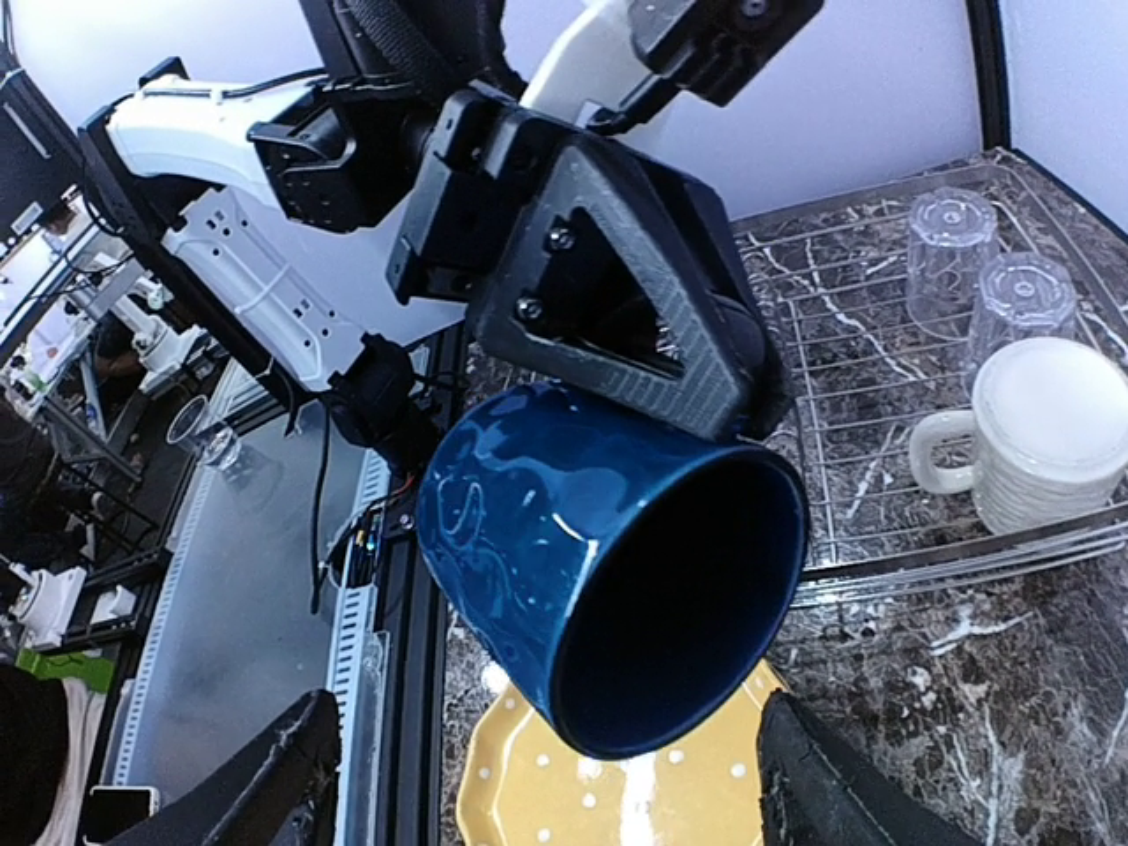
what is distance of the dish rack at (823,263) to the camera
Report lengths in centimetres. 53.6 cm.
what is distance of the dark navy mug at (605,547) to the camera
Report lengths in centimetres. 11.5 cm.
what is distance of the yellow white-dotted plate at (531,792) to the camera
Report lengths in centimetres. 29.6 cm.
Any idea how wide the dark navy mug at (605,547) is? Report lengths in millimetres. 73 mm.
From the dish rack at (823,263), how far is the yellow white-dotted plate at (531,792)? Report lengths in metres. 0.518 m.
